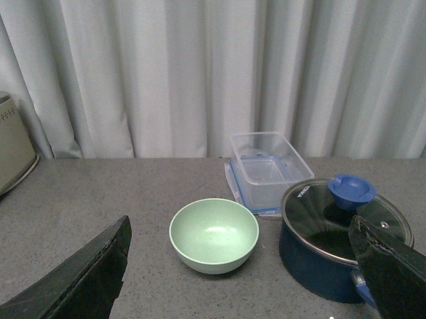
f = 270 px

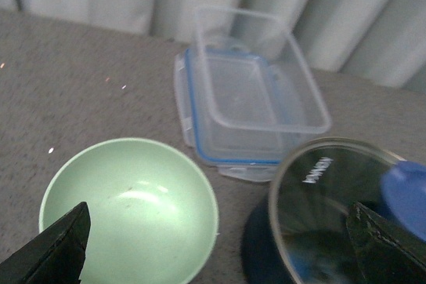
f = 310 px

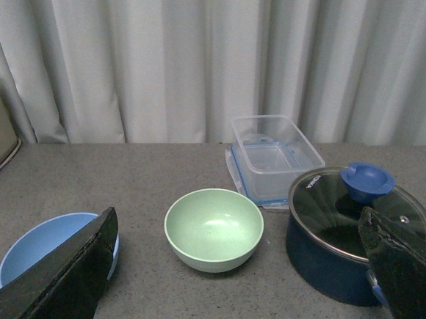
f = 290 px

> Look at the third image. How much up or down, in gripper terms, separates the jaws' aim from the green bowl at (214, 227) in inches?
Down by 10.1 inches.
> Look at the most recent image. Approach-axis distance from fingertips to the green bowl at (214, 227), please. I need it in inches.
Approximately 9.8 inches.
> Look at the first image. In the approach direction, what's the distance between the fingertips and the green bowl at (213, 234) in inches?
Approximately 9.9 inches.
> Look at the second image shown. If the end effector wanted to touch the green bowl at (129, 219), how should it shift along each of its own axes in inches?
Left by 2.4 inches / down by 5.3 inches / forward by 5.3 inches.
